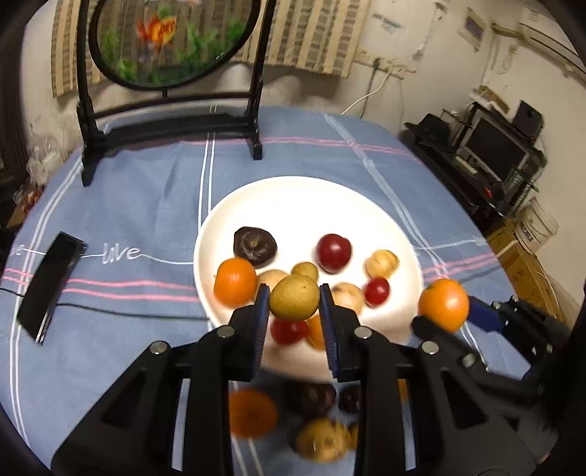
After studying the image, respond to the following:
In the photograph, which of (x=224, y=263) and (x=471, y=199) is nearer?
(x=224, y=263)

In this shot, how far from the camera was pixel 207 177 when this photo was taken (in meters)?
0.331

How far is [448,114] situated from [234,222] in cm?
150.3

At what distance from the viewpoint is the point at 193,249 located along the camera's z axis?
0.242 metres

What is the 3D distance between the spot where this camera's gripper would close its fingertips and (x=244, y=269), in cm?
6.9

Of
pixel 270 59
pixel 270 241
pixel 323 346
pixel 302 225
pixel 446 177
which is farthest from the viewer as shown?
pixel 446 177

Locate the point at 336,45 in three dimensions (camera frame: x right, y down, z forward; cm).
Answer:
(18.2, -78.6, 69.3)

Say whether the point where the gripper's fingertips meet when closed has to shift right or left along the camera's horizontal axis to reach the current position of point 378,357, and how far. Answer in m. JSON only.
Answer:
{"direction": "right", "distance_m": 0.029}

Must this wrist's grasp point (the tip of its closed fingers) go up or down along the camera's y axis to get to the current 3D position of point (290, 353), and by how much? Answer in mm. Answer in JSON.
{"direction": "down", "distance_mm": 72}

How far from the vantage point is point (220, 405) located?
0.046m

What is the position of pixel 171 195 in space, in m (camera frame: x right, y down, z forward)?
(-0.172, -0.052, 0.283)

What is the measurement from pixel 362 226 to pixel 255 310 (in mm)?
236

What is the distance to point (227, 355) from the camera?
70mm

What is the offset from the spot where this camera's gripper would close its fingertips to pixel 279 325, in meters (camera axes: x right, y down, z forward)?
(-0.011, 0.042, 0.044)

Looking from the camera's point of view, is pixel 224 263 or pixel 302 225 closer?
pixel 224 263

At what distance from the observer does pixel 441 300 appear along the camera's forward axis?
112mm

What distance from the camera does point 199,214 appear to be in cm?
27.7

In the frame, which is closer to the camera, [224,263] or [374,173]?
[224,263]

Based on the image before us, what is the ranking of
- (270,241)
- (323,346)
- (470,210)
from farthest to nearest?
(470,210) → (270,241) → (323,346)

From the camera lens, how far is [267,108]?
1.773 ft

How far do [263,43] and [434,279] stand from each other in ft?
1.533

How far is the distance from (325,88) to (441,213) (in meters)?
0.884

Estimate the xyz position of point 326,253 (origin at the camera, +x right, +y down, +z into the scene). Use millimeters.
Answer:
(35, 22, 230)

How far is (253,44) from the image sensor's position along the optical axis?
655 millimetres

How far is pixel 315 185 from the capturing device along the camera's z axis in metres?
0.312

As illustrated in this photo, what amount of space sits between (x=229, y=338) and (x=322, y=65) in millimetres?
1029

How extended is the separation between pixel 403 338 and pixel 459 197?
977mm
